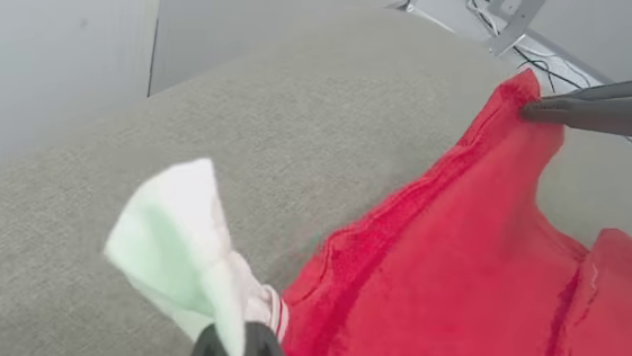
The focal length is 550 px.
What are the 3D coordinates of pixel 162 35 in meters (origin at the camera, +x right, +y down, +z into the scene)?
(-0.150, -0.139, 0.545)

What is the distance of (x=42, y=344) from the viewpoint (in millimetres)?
241

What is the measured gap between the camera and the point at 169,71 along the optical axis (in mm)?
585

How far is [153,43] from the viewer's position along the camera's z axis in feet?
1.773

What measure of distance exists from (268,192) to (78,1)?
0.240 meters

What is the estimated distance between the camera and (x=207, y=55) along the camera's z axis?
0.621 metres

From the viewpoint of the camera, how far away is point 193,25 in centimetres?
57.1

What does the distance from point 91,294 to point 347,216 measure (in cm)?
17.0

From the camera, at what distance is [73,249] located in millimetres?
283

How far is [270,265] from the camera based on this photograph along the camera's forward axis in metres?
0.322

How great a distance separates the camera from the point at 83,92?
1.657 ft

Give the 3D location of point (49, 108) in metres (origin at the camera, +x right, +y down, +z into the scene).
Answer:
(-0.240, -0.064, 0.483)

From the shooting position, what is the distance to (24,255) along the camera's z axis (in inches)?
10.68

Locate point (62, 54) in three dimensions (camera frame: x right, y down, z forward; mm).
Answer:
(-215, -106, 462)
